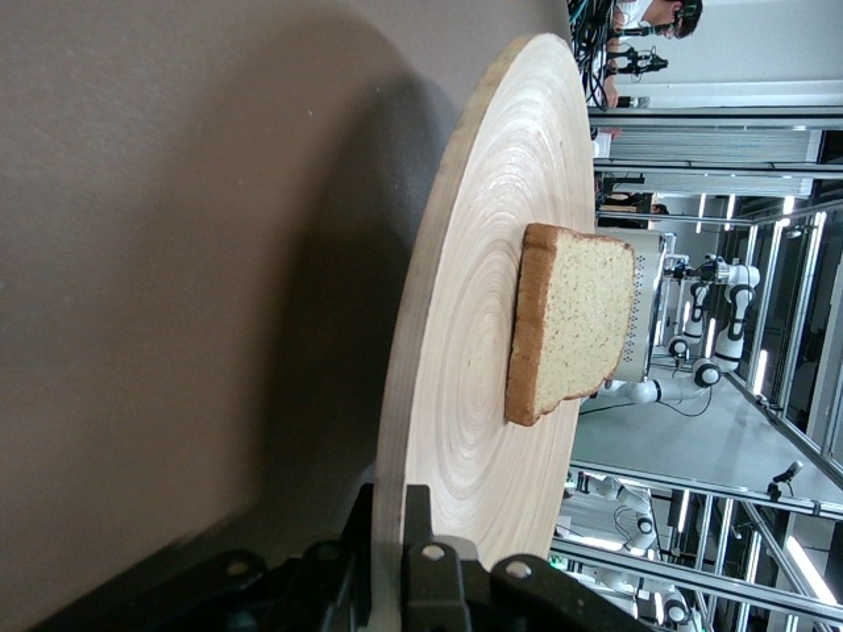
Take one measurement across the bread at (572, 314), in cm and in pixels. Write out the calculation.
Real span ~ 9.2 cm
Edges: (562, 401), (583, 234)
Apparent span = sqrt((583 - 562)**2 + (401 - 234)**2) = 168 px
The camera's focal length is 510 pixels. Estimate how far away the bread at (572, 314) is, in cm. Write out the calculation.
Depth = focal length * real span / apparent span = 510 * 9.2 / 168 = 27.9 cm
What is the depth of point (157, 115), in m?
0.107
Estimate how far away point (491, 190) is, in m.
0.201
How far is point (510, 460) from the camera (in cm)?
27.9
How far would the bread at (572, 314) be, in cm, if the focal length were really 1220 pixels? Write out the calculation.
Depth = focal length * real span / apparent span = 1220 * 9.2 / 168 = 66.8 cm
